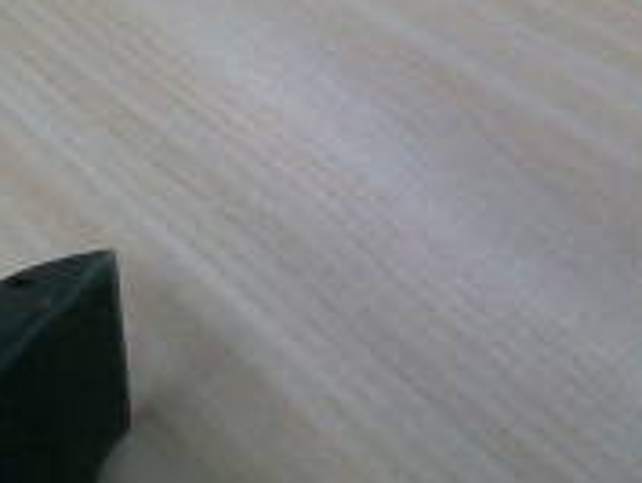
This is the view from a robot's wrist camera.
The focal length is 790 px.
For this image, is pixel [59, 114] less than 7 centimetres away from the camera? no
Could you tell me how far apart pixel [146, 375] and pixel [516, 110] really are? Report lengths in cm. About 6.5 centimetres apart.
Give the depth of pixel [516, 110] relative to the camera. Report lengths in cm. I'd say 11.7 centimetres.
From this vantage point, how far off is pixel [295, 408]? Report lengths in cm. 10.0 centimetres from the camera.
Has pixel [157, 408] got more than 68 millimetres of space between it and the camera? yes
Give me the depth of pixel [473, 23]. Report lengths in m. Its depth is about 0.125 metres.
